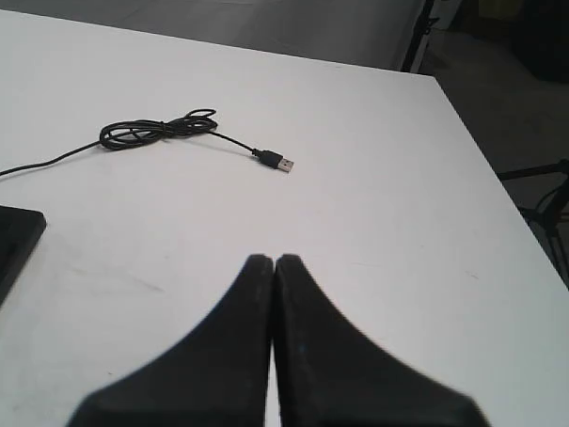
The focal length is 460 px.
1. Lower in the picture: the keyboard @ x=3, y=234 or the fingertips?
the fingertips
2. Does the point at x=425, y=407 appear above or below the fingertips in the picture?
below
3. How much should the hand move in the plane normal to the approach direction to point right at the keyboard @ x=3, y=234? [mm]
159 mm left, 54 mm down
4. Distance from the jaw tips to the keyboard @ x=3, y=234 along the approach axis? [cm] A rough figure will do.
15 cm
